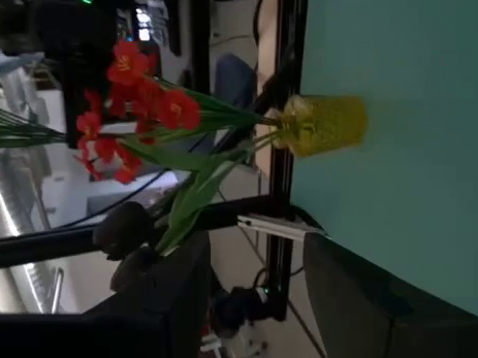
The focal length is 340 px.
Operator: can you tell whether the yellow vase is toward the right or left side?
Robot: Right.
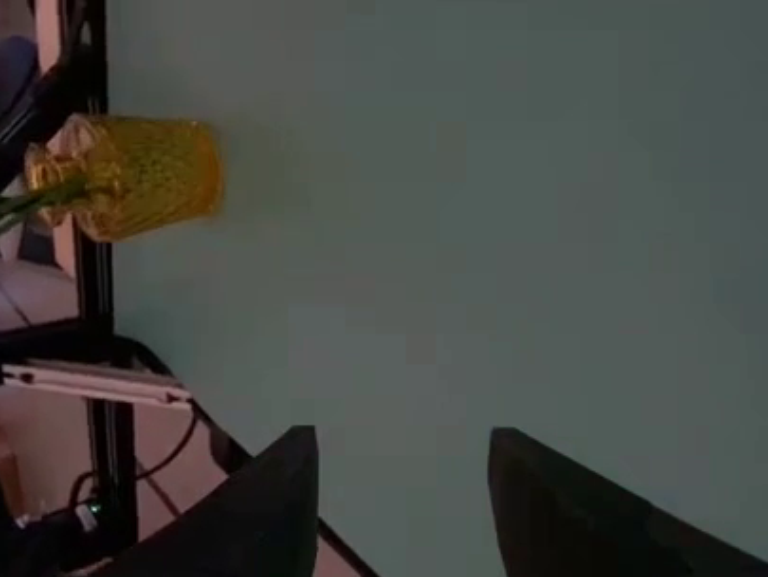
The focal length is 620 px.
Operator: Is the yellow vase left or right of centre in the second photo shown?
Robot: Left.
